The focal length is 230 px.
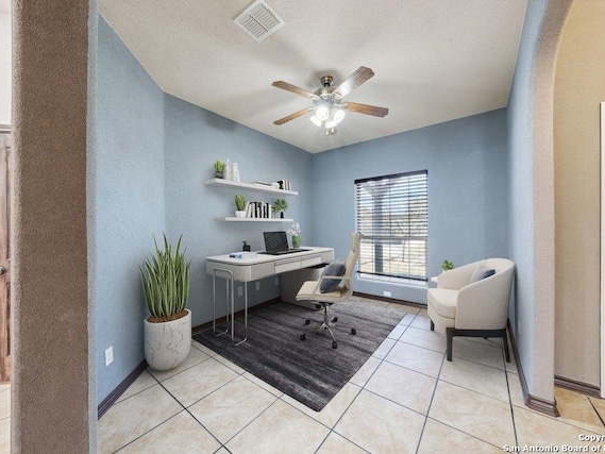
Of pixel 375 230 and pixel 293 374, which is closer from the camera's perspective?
pixel 293 374

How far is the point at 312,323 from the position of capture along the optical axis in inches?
113

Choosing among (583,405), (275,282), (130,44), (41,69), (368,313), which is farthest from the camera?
(275,282)

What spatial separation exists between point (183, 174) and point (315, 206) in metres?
2.44

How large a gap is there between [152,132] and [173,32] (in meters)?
0.88

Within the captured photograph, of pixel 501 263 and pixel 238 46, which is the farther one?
pixel 501 263

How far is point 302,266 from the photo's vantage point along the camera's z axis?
3.15 metres

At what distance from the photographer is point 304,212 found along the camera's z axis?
4321mm

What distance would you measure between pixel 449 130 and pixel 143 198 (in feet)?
12.3

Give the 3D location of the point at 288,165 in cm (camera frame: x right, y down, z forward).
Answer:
(-22, -106, 402)

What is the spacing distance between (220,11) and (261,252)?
248 cm

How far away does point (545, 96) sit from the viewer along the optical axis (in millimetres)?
1345

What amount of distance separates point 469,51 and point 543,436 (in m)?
2.68

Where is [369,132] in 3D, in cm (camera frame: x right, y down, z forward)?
(104, -144, 351)

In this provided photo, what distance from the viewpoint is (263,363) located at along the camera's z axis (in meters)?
2.08

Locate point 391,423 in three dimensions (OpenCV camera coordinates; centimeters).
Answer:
(55, 121, 140)

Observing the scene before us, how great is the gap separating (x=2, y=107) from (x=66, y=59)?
173 centimetres

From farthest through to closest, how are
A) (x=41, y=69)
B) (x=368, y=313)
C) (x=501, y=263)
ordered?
1. (x=368, y=313)
2. (x=501, y=263)
3. (x=41, y=69)

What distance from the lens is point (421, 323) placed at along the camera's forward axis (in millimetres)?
2797

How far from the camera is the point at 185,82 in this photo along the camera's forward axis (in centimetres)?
234

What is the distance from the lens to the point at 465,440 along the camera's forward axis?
49.5 inches

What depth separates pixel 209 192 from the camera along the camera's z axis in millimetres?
2960
